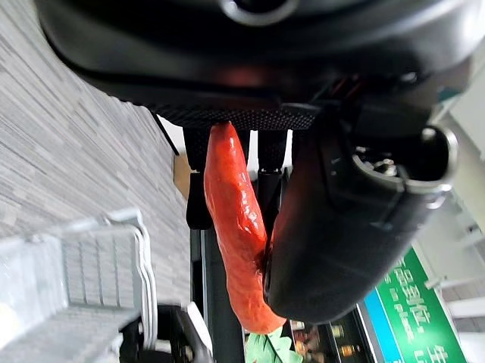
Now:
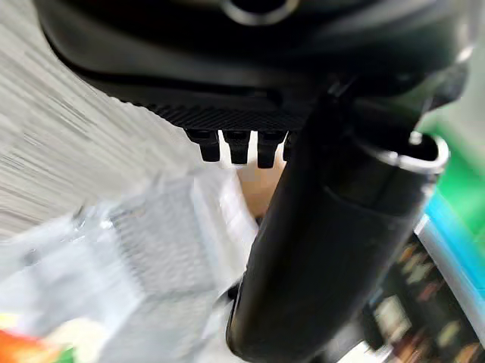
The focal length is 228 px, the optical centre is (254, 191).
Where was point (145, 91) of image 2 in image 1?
on the gripper
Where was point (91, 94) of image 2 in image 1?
[22, 15]
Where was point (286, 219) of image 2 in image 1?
on the gripper
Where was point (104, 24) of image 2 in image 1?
on the gripper
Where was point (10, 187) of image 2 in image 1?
out of view
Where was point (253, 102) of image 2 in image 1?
on the gripper
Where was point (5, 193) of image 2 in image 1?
out of view
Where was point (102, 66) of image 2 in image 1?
on the gripper
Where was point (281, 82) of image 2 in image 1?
on the gripper
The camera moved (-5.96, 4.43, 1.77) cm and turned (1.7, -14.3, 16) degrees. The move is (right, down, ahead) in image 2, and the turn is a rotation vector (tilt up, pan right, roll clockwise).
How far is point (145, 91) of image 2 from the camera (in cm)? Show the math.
In image 1: it moves with the camera, so can't triangulate
Depth ≈ 5.3 cm
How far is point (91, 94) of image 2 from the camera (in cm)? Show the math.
In image 1: (22, 15)
Lens distortion: too large to triangulate
Depth ≈ 116.5 cm
